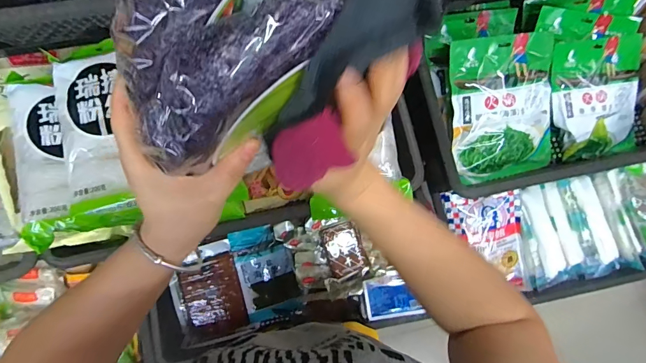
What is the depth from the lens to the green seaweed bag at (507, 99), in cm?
62.9
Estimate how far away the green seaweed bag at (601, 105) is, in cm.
69.5
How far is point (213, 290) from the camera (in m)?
0.803
